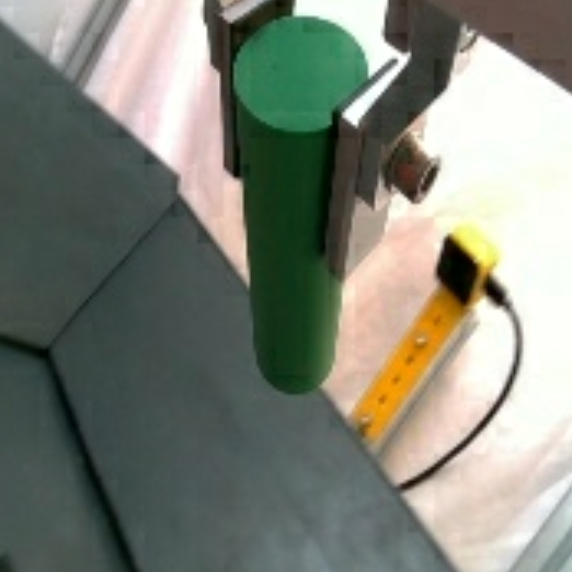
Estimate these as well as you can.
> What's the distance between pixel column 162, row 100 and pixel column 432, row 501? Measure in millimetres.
About 611 mm, straight-line.
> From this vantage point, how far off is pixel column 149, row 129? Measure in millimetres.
832 mm, roughly.
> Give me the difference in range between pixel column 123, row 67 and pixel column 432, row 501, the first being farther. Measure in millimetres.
Roughly 407 mm farther from the camera.
